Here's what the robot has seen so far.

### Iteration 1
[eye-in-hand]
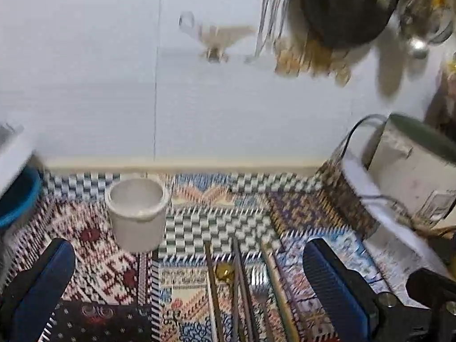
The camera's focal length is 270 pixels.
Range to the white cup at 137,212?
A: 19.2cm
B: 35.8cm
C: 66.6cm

B


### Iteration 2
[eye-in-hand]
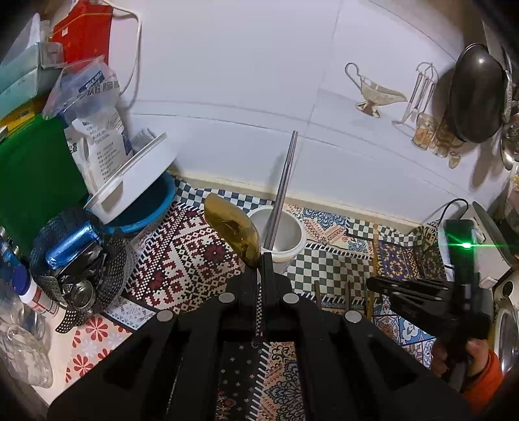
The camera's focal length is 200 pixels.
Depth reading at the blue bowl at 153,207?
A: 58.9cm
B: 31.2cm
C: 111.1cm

B

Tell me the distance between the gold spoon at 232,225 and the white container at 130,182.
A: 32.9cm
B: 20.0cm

B

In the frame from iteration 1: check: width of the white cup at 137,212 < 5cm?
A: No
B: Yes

A

